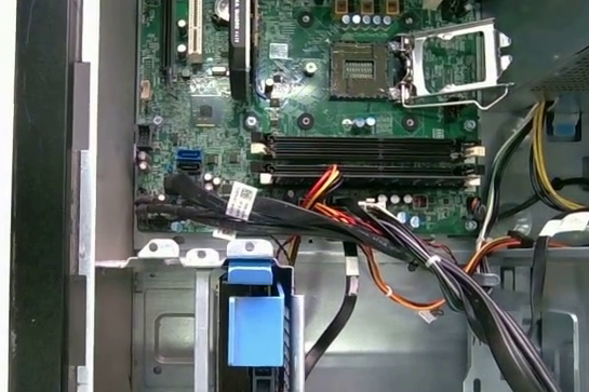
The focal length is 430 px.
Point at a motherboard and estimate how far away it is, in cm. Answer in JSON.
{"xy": [268, 79], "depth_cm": 30.2}
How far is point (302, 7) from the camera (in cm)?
30.6
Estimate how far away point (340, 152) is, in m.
0.30
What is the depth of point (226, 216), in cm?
24.0
